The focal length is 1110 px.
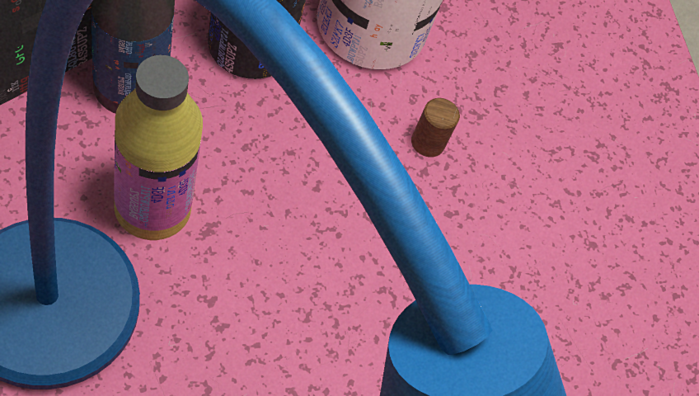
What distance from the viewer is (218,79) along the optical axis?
2.749 feet

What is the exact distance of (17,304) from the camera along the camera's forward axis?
0.706m

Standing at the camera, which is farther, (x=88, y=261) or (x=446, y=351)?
(x=88, y=261)

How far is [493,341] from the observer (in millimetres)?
279

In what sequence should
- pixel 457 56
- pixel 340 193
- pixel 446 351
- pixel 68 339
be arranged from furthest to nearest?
pixel 457 56, pixel 340 193, pixel 68 339, pixel 446 351

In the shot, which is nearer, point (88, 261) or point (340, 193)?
point (88, 261)

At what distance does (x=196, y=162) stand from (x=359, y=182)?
1.477ft

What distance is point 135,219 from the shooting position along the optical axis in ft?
2.432

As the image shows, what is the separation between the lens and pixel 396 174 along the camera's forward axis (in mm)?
270

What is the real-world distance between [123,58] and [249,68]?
0.111m

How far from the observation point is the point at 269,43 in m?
0.276

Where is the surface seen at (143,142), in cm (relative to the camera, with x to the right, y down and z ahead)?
(-12.3, -3.3, 66.2)

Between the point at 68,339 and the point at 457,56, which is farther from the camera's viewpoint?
the point at 457,56

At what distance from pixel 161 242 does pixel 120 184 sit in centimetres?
6.5

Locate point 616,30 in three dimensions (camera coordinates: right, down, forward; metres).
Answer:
(0.225, -0.141, 0.937)

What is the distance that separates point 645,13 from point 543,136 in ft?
0.561

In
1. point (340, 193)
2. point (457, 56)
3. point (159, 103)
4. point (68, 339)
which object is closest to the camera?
point (159, 103)

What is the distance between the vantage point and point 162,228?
0.752 metres

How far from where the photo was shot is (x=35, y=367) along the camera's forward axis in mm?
689

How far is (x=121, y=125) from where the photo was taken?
668 millimetres

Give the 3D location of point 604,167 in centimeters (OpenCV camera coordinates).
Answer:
(19.9, -2.4, 86.7)

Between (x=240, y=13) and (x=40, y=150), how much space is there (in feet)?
0.892

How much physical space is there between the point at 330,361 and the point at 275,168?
0.151 meters
